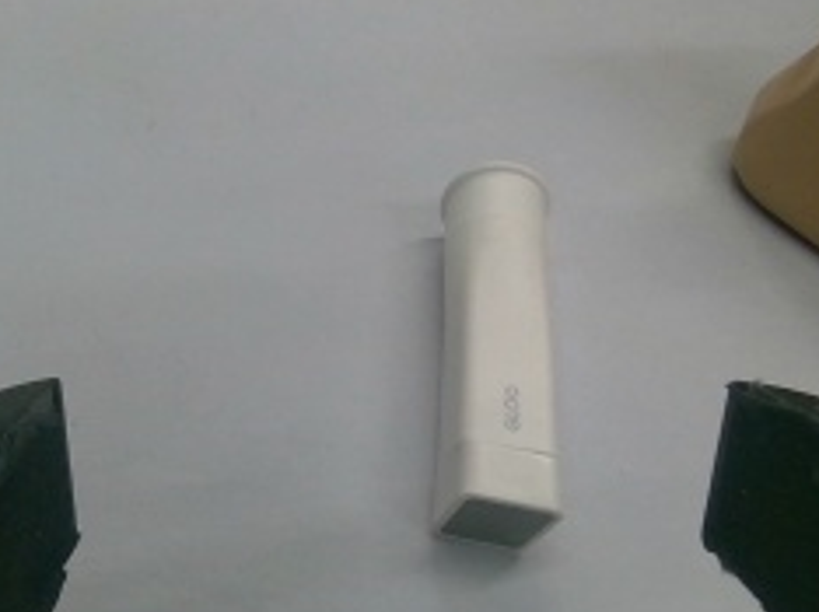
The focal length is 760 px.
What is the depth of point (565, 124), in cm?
24.3
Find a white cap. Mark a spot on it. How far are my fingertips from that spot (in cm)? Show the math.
Where the fingertips would meet: at (379, 419), depth ≈ 11.2 cm
White cap: at (498, 361), depth ≈ 15.3 cm
Ahead = object depth - fingertip depth = 15.3 - 11.2 = 4.1 cm
Right of the fingertips ≈ 2.8 cm
Down from the fingertips ≈ -1.1 cm
Total distance = √(ahead² + right² + down²) = √(4.1² + 2.8² + (-1.1)²) = 5.1 cm
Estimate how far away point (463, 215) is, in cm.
17.8
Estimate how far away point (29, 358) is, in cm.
15.8
